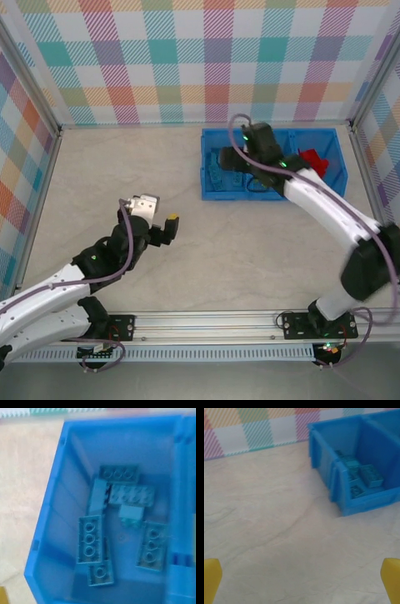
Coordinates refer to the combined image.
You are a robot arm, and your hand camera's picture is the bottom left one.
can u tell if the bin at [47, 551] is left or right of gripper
left

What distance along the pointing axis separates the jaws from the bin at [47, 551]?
The bin at [47, 551] is 142 mm ahead.

